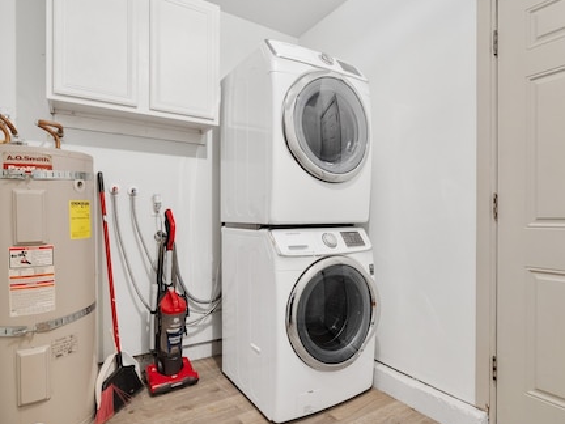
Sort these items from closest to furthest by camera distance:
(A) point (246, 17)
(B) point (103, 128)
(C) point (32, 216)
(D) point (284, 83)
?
(C) point (32, 216) < (D) point (284, 83) < (B) point (103, 128) < (A) point (246, 17)

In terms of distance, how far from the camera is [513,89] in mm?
1493

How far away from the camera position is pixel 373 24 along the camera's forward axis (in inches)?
86.3

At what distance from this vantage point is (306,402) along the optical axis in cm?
164

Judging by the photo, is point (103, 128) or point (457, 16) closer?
point (457, 16)

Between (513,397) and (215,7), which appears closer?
(513,397)

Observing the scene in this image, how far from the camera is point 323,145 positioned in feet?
5.93

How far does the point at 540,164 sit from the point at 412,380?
128 cm

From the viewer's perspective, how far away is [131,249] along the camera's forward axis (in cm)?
216

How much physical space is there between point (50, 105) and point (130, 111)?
0.44m

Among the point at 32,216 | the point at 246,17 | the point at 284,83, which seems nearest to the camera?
the point at 32,216

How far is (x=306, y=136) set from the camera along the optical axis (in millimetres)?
1737

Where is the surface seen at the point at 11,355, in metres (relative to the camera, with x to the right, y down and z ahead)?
(-1.15, 0.61, 1.37)

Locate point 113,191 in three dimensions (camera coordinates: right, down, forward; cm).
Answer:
(-107, -13, 207)

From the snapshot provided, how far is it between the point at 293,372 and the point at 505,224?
1214mm

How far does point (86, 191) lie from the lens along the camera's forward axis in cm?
161

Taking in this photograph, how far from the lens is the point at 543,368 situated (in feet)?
4.54

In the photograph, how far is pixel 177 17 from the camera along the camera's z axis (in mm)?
1967

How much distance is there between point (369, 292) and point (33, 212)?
167 cm

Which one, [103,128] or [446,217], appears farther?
[103,128]

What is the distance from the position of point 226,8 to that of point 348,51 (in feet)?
3.23

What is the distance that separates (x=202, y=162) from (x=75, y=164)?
972 mm

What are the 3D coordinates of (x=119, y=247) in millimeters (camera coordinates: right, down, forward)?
(-1058, 236, 2121)
